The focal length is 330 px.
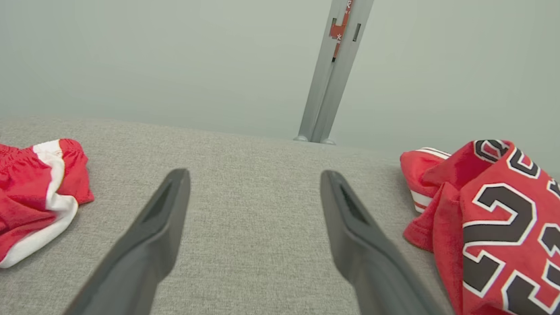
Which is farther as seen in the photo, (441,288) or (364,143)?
(364,143)

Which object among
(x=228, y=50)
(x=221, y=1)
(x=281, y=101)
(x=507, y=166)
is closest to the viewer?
(x=507, y=166)

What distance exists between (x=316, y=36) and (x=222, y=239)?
536mm

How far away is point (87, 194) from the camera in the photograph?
25.6 cm

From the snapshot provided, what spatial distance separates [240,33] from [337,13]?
0.194 m

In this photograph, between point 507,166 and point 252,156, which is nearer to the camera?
point 507,166

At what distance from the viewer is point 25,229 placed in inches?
7.85

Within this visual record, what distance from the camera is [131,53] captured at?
0.639 meters

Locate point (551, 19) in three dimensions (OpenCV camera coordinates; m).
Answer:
(0.566, -0.290, 0.731)

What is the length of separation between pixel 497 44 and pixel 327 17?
378mm

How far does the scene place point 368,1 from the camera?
26.01 inches

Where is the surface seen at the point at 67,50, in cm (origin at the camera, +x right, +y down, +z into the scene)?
(-42.4, -21.7, 61.6)

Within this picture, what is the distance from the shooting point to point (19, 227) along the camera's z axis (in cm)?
19.6

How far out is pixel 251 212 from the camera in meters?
0.291

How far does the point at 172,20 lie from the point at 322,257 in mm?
552

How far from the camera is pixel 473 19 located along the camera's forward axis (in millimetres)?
707

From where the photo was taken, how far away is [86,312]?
0.185 ft

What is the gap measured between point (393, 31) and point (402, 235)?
523 mm

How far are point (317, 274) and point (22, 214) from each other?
209mm

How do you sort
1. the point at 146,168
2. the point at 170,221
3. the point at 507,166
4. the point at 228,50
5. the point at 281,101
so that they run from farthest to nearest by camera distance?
the point at 281,101, the point at 228,50, the point at 146,168, the point at 507,166, the point at 170,221

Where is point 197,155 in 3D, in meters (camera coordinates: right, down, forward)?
(-0.092, -0.003, 0.362)

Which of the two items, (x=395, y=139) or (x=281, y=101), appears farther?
(x=395, y=139)

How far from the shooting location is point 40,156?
0.848ft
